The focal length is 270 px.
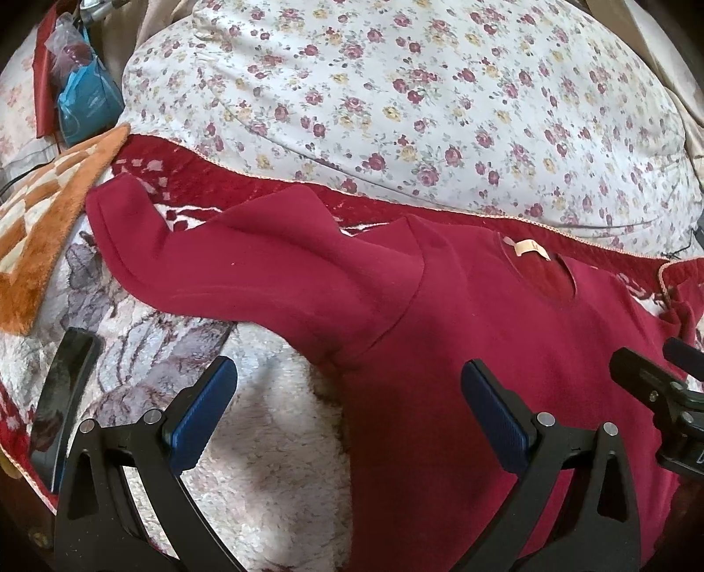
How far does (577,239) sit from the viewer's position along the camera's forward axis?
331mm

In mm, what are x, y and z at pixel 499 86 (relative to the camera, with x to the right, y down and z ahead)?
(232, -311, 282)

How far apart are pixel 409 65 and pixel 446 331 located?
388 mm

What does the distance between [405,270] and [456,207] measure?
25.2 cm

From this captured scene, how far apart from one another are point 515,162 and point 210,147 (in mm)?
483

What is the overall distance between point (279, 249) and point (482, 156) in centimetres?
32.0

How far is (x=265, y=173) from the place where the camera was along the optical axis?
37.8 centimetres

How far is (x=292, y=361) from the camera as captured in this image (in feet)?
0.518

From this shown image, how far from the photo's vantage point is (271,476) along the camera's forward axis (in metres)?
0.110

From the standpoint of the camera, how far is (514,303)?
19.3 centimetres

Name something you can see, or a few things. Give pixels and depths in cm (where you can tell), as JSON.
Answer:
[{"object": "dark phone", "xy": [61, 396]}, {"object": "orange checked cushion", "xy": [39, 210]}, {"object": "fluffy blanket", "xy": [273, 461], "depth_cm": 11.5}]

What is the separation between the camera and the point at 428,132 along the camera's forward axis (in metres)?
0.323

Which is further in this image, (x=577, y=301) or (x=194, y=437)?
(x=577, y=301)

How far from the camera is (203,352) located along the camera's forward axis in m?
0.149

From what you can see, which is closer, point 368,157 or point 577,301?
point 577,301

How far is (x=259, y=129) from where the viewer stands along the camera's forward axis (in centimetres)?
34.6

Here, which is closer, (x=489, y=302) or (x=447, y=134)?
(x=489, y=302)

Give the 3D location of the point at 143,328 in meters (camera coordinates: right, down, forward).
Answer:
(-0.166, 0.032, 0.172)
